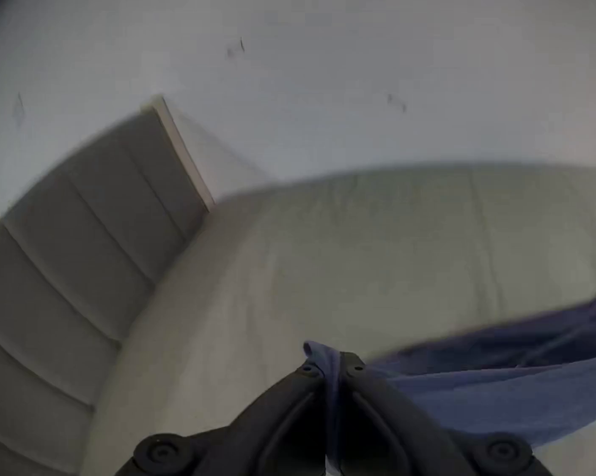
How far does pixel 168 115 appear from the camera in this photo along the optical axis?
0.585 m

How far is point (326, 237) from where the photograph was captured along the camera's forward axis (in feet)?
1.303

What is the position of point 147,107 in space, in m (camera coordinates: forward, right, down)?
(0.516, -0.414, -0.355)

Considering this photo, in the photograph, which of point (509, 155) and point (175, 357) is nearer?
point (175, 357)

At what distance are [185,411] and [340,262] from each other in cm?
29.6

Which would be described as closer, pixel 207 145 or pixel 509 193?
pixel 509 193

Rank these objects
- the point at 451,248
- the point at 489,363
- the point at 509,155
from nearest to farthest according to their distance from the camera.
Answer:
the point at 489,363 → the point at 451,248 → the point at 509,155

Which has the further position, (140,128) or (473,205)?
(140,128)

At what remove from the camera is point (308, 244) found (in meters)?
0.397

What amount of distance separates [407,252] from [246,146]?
50.4 cm

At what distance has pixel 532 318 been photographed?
0.171m

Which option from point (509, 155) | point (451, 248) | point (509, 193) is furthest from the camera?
point (509, 155)

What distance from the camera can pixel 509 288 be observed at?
21.2 centimetres

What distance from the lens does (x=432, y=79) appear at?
0.401 metres

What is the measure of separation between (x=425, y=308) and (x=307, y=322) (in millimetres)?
143

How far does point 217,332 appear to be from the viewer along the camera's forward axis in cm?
31.2

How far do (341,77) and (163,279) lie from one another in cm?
58.3

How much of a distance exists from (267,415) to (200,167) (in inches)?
29.44

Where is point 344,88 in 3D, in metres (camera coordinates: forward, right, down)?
(0.473, 0.092, -0.342)

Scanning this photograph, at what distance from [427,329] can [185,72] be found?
75.0 centimetres

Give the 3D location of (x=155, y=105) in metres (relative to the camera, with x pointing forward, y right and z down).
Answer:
(0.539, -0.405, -0.369)

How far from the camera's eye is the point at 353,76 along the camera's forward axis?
449 millimetres

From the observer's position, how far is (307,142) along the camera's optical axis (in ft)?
1.911
